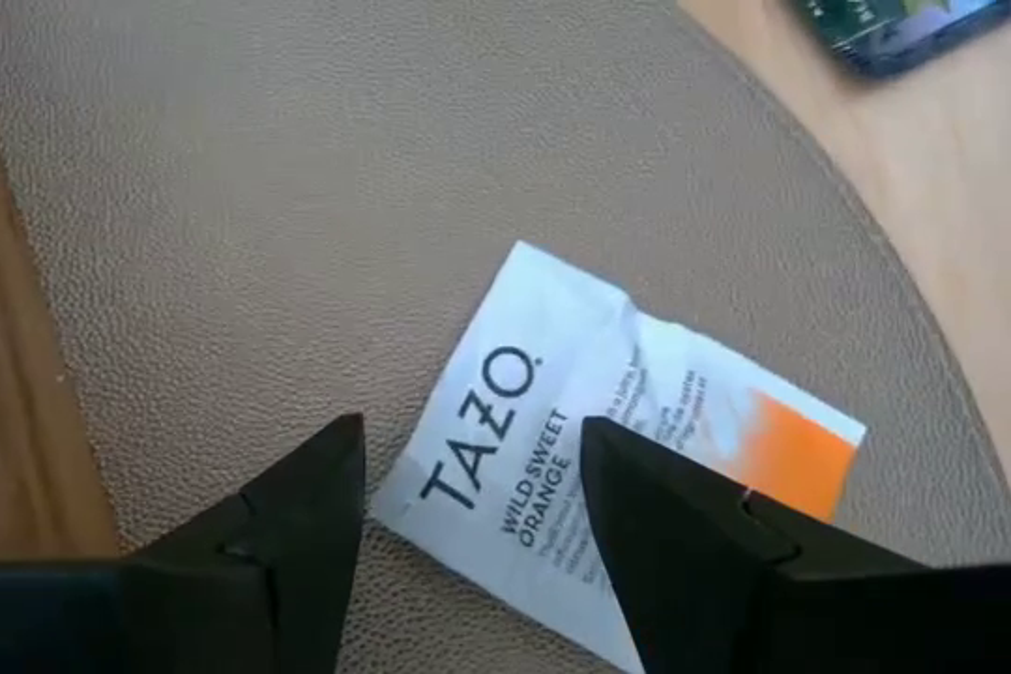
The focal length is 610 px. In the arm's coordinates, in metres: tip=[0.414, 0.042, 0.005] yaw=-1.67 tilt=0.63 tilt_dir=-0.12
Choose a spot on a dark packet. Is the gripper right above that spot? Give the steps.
Dark packet: pixel (893, 29)
Going straight down, the gripper lands at: (473, 452)
Error right in the image ≈ 0.106 m
Error up in the image ≈ 0.101 m
Image right, in the arm's axes = (cos(yaw), sin(yaw)) = (cos(-1.67), sin(-1.67)) = (-0.099, -0.995)
Image up, in the arm's axes = (-sin(yaw), cos(yaw)) = (0.995, -0.099)
Move = error right × image right + error up × image up = 0.106 × (-0.099, -0.995) + 0.101 × (0.995, -0.099) = (0.090, -0.115) m
Goal = tip + move = (0.414, 0.042) + (0.090, -0.115) = (0.504, -0.073) m
Distance to move = √(0.090² + (-0.115)²) = 0.146 m
Lined up (within 0.02 m)? 0.146 ≥ 0.02, so no
